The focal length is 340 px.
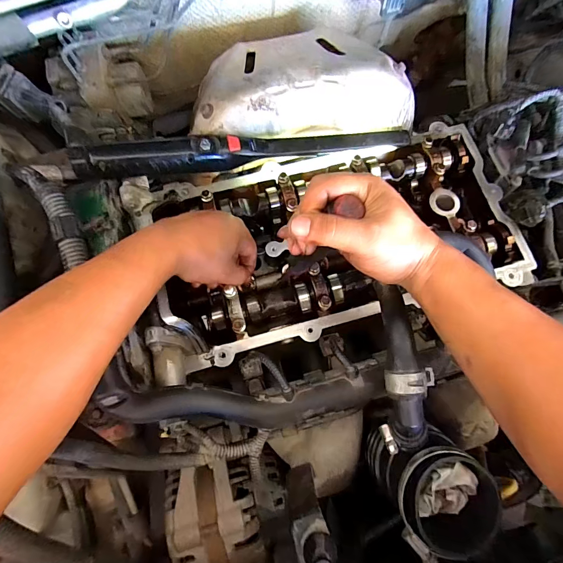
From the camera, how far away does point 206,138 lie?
0.352 m

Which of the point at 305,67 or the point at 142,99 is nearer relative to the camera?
the point at 305,67

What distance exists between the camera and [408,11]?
0.584 meters

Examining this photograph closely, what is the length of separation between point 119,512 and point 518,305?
1.747 feet

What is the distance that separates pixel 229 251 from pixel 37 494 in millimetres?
390

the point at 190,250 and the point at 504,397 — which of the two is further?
the point at 190,250

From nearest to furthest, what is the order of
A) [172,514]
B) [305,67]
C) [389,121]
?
[172,514] → [305,67] → [389,121]

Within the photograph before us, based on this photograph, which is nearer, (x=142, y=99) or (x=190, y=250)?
(x=190, y=250)

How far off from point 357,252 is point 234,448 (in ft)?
0.696

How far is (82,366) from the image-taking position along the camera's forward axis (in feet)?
0.694

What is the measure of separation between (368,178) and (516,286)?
0.849 feet

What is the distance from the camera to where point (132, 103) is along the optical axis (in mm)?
479

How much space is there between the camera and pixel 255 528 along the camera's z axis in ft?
1.157

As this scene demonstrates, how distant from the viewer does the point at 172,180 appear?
1.368 ft

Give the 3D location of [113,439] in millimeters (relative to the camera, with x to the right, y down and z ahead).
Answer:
(-235, 222, 477)

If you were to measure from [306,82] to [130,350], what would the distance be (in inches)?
13.34

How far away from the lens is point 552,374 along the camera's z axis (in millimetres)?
209

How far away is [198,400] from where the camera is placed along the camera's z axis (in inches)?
11.20

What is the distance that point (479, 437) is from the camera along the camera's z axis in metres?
0.373

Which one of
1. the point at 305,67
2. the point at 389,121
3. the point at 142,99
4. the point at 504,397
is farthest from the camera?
the point at 142,99

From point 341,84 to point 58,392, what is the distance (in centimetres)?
40.0

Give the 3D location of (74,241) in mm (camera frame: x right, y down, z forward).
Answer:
(-180, -34, 296)

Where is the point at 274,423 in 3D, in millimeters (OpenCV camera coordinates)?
(-6, 129, 309)
